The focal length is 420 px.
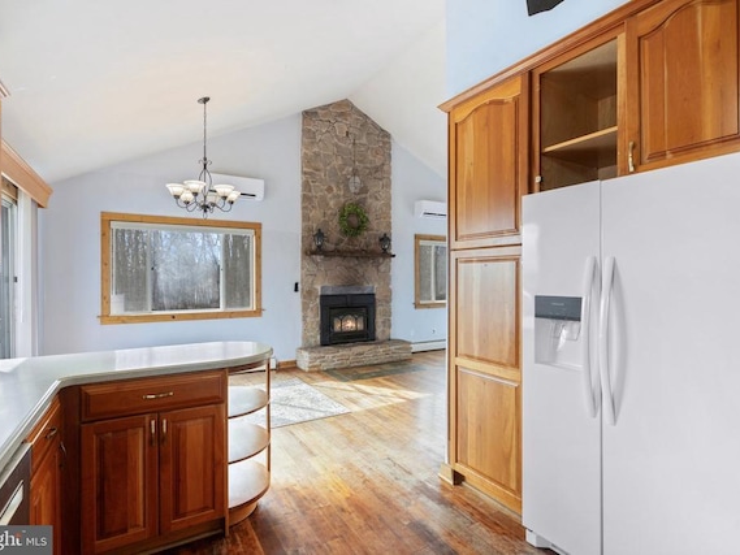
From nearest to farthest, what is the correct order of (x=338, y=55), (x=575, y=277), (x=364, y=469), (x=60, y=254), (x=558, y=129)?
1. (x=575, y=277)
2. (x=558, y=129)
3. (x=364, y=469)
4. (x=338, y=55)
5. (x=60, y=254)

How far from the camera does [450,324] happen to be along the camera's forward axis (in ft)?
9.07

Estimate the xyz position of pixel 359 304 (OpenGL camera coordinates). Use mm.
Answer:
(-164, -444, -6856)

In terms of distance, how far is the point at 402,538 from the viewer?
2208 millimetres

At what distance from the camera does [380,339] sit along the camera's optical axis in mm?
7037

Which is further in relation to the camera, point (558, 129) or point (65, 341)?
point (65, 341)

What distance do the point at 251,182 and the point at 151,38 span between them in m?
3.47

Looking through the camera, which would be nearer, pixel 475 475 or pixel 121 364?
pixel 121 364

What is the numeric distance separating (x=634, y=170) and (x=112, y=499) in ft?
8.81

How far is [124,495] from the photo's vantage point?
1.94 m

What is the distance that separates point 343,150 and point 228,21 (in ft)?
13.6

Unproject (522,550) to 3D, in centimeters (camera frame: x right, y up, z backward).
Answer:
(76, -136, -209)

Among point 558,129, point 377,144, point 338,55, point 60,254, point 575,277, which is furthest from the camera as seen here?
point 377,144

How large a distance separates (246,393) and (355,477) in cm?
96

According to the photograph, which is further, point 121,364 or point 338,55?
point 338,55

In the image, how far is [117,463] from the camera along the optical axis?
1.92 meters

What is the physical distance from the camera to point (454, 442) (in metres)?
2.73

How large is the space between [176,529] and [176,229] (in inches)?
171

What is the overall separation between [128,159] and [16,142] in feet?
7.48

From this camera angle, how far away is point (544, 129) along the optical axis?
222 centimetres

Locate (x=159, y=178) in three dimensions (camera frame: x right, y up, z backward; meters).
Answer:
(-2.71, 1.27, -5.51)

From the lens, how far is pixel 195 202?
547 cm

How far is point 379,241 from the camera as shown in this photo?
7065mm
